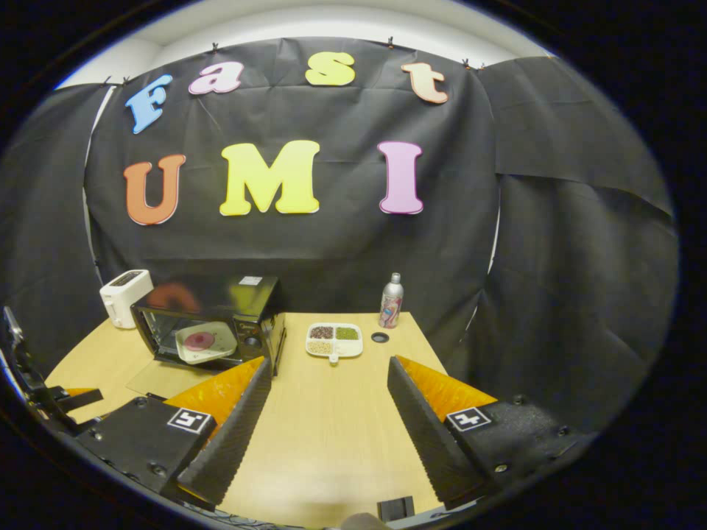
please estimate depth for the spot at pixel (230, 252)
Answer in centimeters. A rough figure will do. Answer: In camera coordinates, the spot at pixel (230, 252) has a depth of 78 centimeters.
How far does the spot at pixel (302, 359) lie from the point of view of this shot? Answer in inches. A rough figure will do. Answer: Measured from the camera, the spot at pixel (302, 359) is 22 inches away.
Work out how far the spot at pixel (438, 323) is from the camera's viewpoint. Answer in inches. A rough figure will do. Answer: From where the picture was taken, the spot at pixel (438, 323) is about 39 inches away.
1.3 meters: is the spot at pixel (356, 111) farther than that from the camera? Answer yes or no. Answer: no
